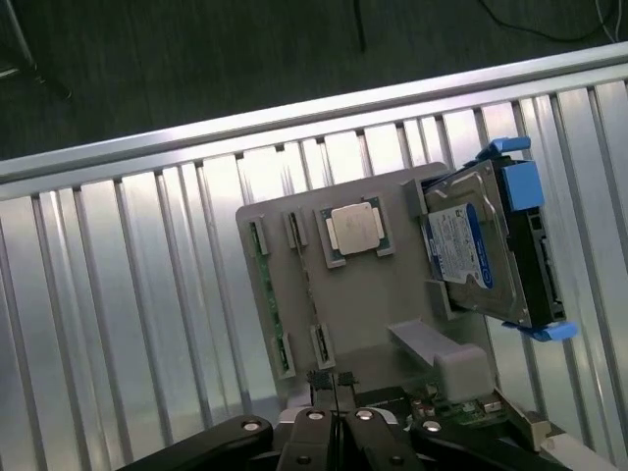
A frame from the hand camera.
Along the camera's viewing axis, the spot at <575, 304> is 15.0 inches out.
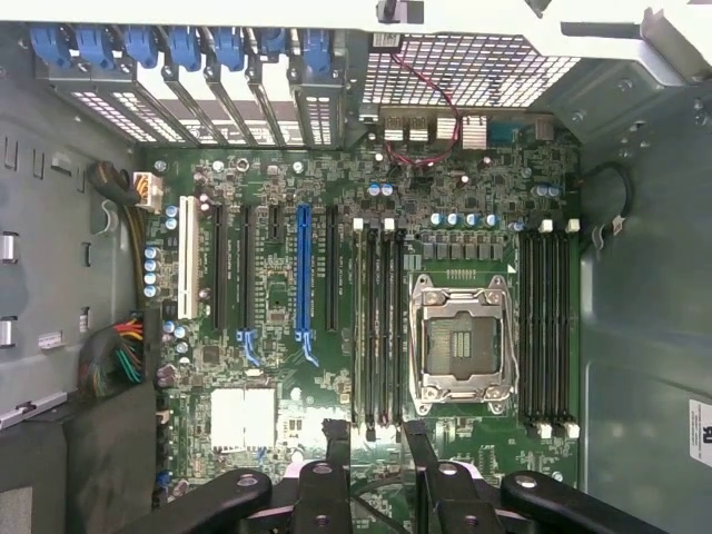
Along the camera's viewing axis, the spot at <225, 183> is 12.6 inches out.
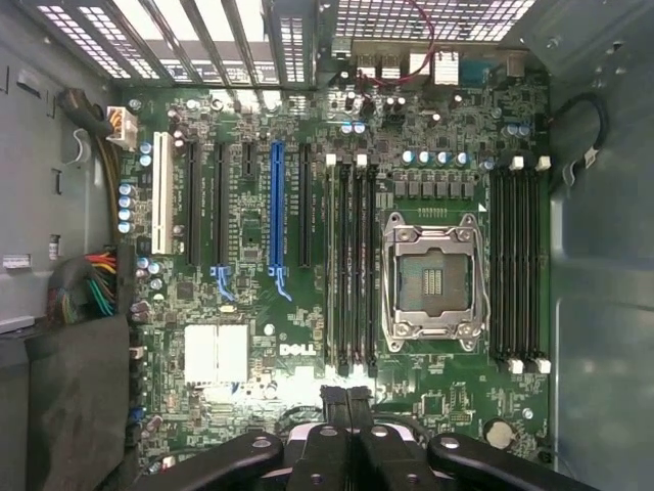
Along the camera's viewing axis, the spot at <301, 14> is 8.1 inches out.
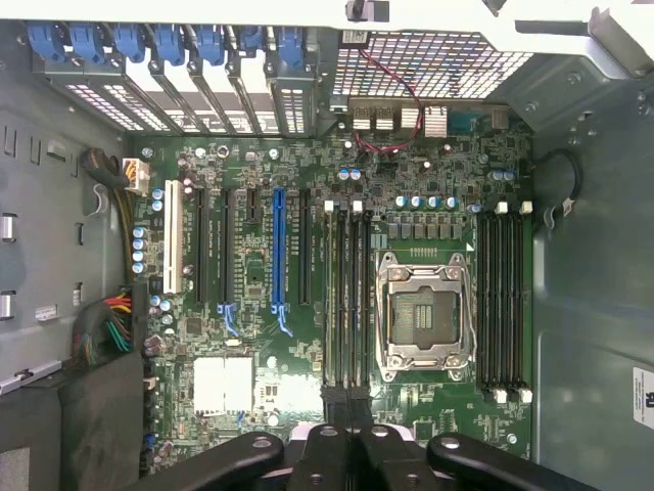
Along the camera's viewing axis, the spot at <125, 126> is 11.6 inches out.
